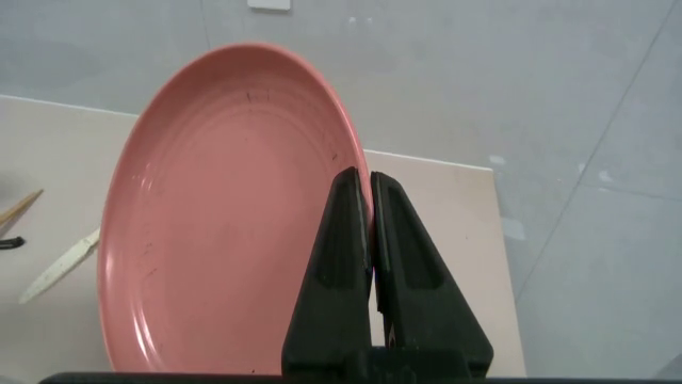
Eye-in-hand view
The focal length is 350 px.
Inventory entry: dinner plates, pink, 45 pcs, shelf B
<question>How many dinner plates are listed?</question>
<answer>45 pcs</answer>
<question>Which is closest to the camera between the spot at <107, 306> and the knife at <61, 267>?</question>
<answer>spot at <107, 306></answer>
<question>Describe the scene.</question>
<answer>A black gripper holds a pink plate by its edge above a pale, flat surface. A whitish knife-like item and a few other small things lie to the left. Grey tiled flooring surrounds the surface.</answer>
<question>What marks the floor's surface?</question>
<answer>Thin straight seams between tiles</answer>
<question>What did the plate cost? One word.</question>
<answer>Unknown</answer>
